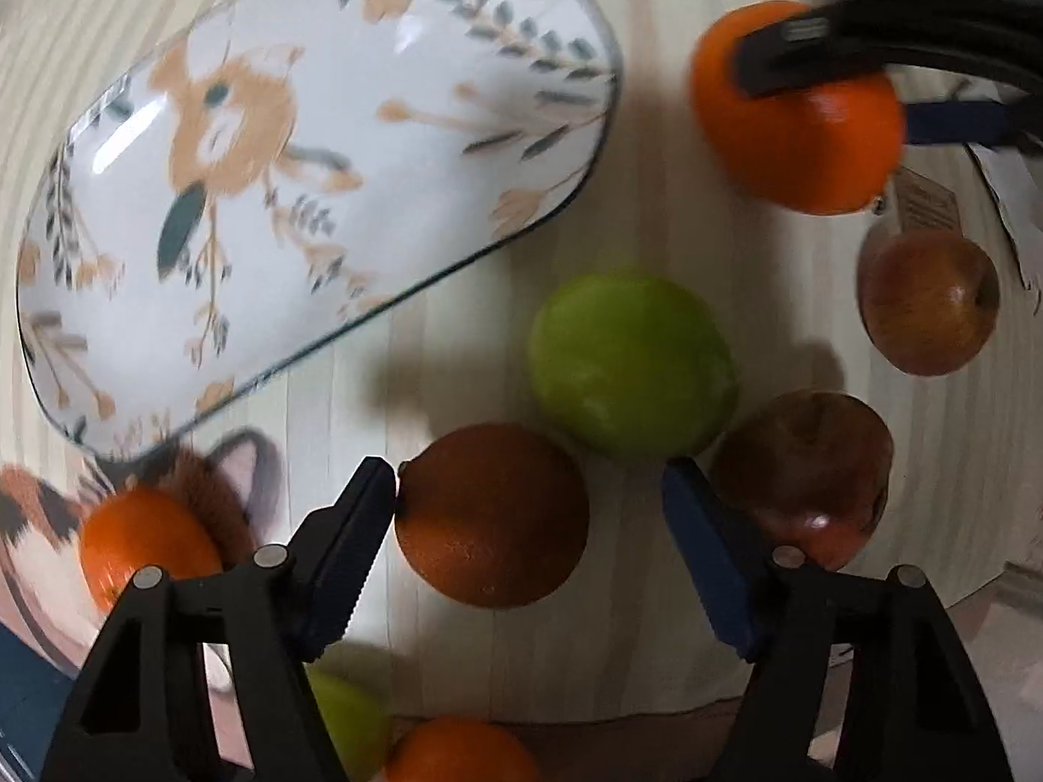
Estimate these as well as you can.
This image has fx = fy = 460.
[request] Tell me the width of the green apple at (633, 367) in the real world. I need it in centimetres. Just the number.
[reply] 5.3
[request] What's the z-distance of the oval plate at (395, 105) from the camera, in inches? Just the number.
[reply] 5.9
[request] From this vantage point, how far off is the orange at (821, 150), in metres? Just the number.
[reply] 0.113
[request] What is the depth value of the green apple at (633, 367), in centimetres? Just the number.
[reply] 10.4
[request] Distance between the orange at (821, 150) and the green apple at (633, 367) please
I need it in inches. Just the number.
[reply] 3.7
